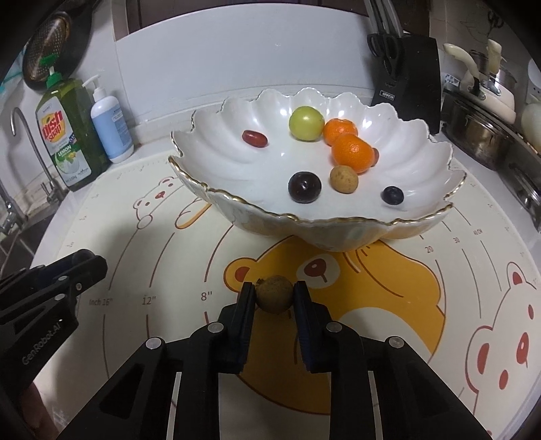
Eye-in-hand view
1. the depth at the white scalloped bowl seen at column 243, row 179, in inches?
Around 8.3 in
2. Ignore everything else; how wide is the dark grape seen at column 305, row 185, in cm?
Around 2.9 cm
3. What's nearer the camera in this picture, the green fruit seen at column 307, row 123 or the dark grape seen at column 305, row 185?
The dark grape
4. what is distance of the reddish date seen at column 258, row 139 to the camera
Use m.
Around 0.245 m
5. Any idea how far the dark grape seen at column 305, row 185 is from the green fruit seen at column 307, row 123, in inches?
Around 4.8 in
